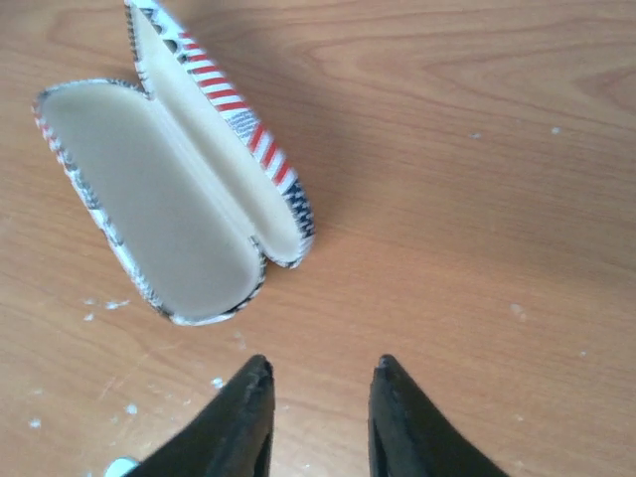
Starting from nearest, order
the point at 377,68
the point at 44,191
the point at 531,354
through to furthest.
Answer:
the point at 531,354, the point at 377,68, the point at 44,191

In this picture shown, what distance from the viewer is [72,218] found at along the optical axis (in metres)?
0.243

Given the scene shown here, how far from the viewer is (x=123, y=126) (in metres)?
0.218

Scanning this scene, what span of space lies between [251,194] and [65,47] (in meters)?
0.188

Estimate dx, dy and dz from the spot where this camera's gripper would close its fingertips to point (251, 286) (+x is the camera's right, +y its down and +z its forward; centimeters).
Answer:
(-3.3, -0.8, 9.2)

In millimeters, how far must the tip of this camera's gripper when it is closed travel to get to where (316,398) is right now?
106

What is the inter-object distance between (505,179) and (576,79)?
57 mm

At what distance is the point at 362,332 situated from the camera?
190 mm

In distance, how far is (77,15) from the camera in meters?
0.265

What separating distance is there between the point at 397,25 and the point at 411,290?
140 millimetres

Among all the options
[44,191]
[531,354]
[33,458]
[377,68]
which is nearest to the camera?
[531,354]

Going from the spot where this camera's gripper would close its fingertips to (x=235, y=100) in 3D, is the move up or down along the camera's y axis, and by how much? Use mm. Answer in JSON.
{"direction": "up", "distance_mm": 90}

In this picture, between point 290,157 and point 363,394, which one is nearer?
point 363,394

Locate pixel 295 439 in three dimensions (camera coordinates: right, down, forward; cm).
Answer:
(-1.1, 10.0, 19.1)

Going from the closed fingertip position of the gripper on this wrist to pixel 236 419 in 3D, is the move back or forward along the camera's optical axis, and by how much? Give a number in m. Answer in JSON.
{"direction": "back", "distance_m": 0.034}

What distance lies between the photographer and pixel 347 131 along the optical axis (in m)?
0.205

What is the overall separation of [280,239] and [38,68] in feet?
0.744

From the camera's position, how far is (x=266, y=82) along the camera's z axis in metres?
0.221

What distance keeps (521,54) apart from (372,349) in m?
0.161

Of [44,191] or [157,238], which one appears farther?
[44,191]

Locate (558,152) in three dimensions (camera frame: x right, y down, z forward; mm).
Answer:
(112, -39, 178)

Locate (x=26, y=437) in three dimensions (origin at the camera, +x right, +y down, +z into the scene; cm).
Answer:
(-17.4, 12.0, 22.9)

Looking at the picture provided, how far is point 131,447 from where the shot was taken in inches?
8.33

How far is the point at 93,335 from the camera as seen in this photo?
227 millimetres

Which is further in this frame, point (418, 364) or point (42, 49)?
point (42, 49)

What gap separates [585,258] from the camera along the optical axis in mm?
170

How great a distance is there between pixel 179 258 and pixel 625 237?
200 mm
